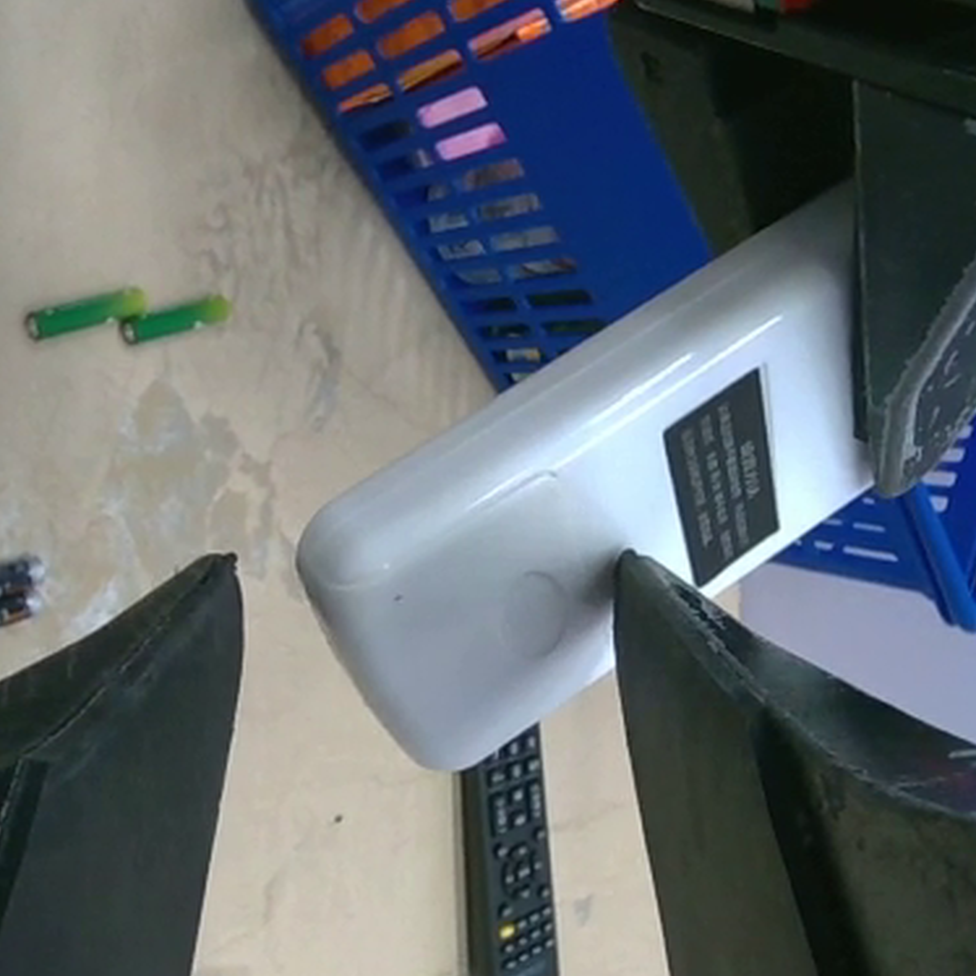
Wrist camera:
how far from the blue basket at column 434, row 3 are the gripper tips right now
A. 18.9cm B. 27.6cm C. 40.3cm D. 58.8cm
B
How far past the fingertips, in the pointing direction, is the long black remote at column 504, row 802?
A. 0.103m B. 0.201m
A
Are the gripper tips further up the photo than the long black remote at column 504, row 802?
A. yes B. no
A
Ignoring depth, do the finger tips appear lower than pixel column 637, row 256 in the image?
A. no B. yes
B
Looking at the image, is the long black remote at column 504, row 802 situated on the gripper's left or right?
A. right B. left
A
